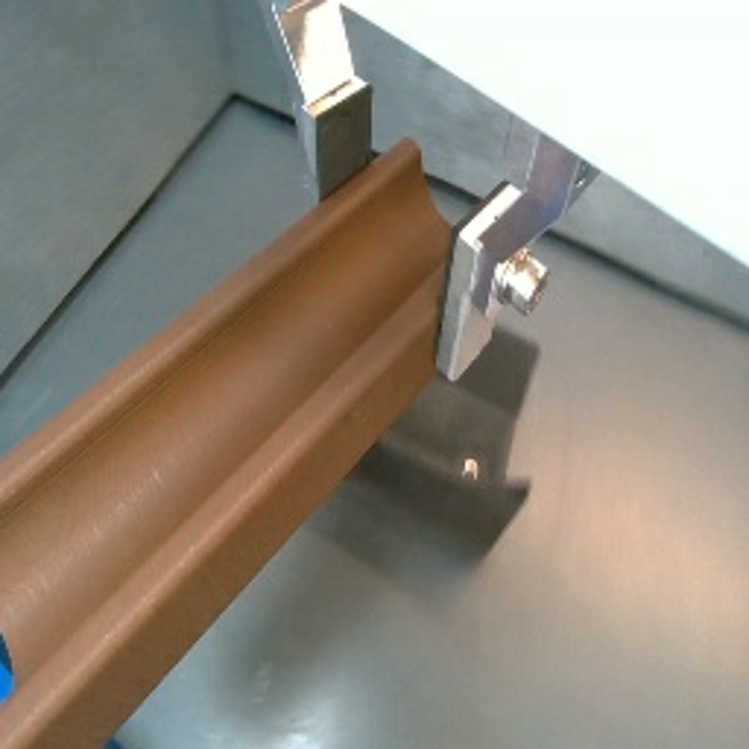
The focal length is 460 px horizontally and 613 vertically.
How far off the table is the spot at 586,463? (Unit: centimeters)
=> 0.0 cm
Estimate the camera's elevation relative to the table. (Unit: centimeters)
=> 27.9 cm
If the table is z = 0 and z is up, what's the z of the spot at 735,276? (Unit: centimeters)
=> 2.0 cm
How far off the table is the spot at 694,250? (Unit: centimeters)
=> 2.3 cm
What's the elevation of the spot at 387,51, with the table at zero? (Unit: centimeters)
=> 5.5 cm
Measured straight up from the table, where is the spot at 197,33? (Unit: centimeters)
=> 4.4 cm
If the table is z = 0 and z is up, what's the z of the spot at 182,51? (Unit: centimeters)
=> 4.3 cm
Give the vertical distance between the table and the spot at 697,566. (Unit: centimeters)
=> 0.0 cm
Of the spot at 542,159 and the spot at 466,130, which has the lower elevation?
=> the spot at 466,130
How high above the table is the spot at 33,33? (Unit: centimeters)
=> 8.9 cm
